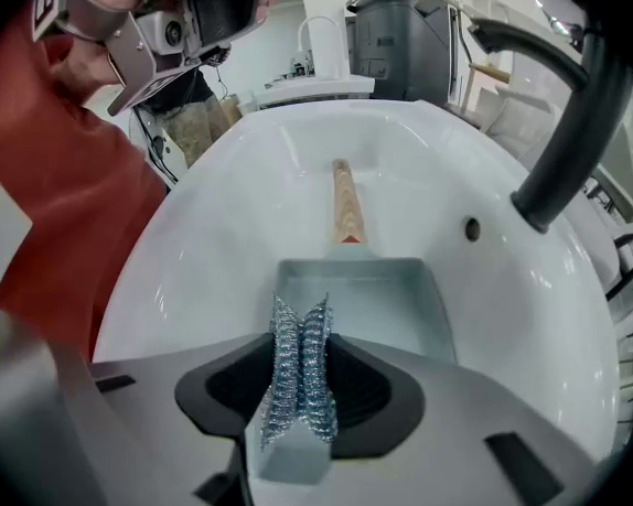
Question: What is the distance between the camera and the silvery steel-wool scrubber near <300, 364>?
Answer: about 8.2 centimeters

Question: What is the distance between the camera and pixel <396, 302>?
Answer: about 17.0 centimeters

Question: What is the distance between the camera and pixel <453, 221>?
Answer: about 13.2 centimeters

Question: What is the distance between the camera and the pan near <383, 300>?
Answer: about 17.3 centimeters

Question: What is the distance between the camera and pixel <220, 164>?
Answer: about 16.8 centimeters

